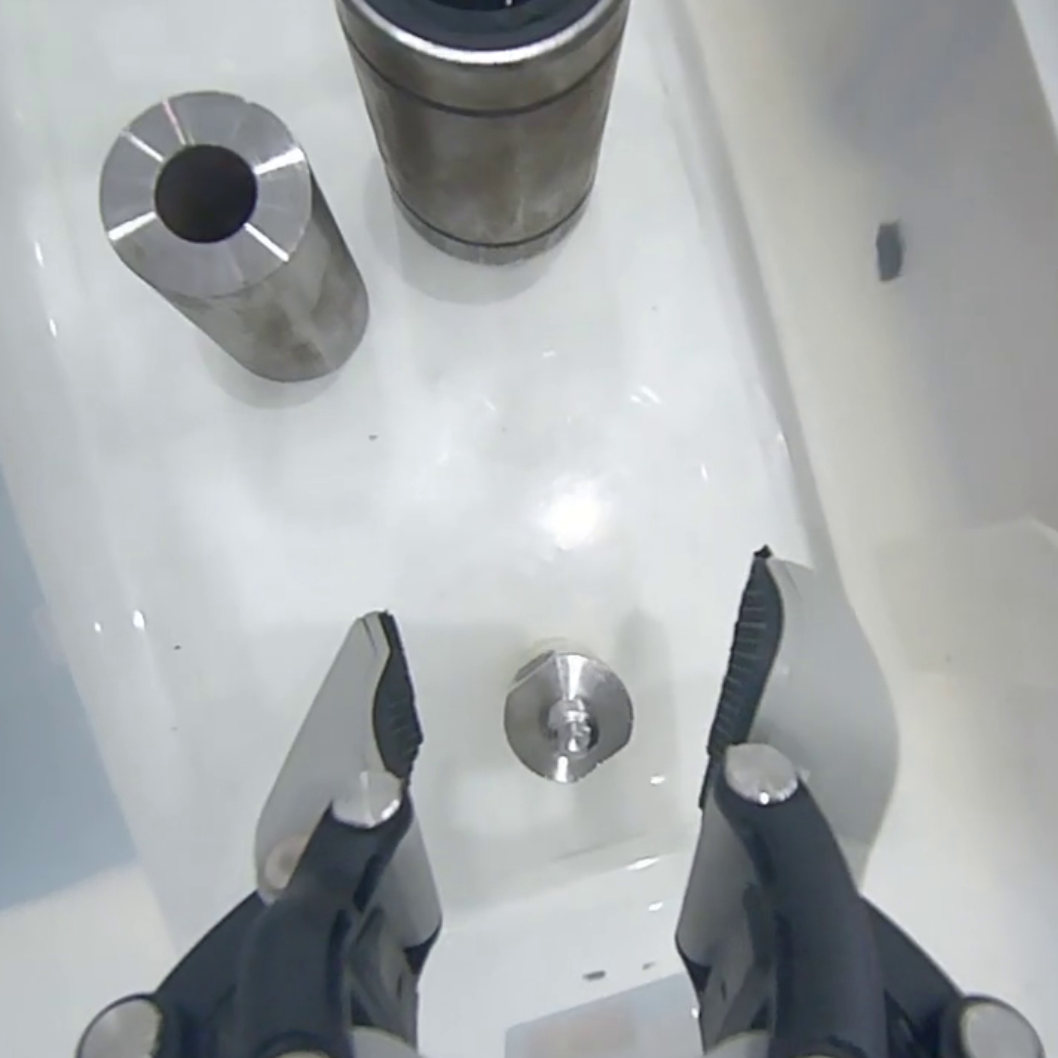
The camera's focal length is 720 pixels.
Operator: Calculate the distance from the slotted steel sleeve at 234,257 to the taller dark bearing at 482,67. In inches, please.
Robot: 2.2
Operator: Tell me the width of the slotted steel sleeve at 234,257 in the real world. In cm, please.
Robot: 3.6
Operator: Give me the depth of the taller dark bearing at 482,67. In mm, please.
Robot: 109
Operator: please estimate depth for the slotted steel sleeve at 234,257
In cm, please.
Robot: 12.6
